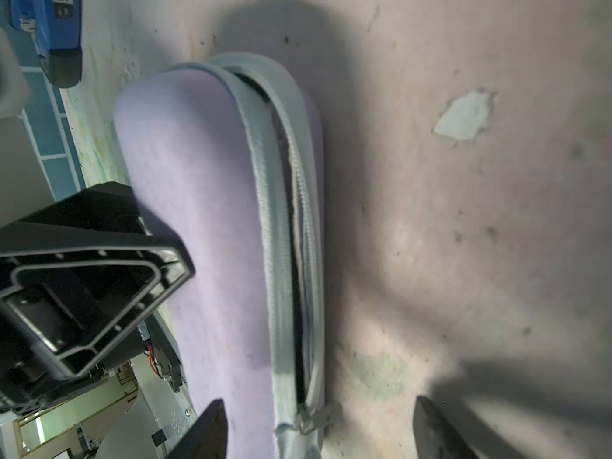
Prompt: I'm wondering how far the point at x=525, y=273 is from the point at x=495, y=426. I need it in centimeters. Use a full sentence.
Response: The point at x=525, y=273 lies at a distance from the point at x=495, y=426 of about 4.4 cm.

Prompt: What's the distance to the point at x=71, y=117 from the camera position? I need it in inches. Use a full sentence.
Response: The point at x=71, y=117 lies at roughly 17.8 in from the camera.

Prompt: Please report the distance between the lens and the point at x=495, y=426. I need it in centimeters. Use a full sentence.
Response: The point at x=495, y=426 sits 7.9 cm from the camera.

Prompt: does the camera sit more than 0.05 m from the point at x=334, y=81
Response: Yep.

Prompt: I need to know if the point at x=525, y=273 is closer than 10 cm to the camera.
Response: Yep.

